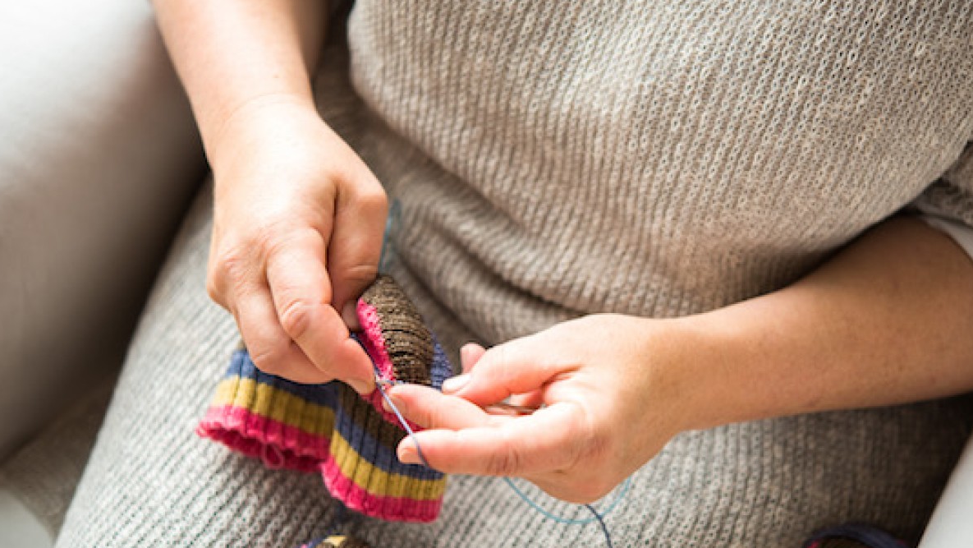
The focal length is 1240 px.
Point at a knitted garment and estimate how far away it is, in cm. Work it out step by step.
Location: (341, 416)
Edges: (201, 435), (449, 373)
Apparent size = √((449 − 201)² + (435 − 373)²) = 256 px
Real size ≈ 13.7 cm
Depth = focal length × real size / apparent size = 1240 × 13.7 / 256 = 66.4 cm
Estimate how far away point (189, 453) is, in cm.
68.8
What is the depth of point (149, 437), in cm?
69.8
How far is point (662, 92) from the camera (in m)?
0.637
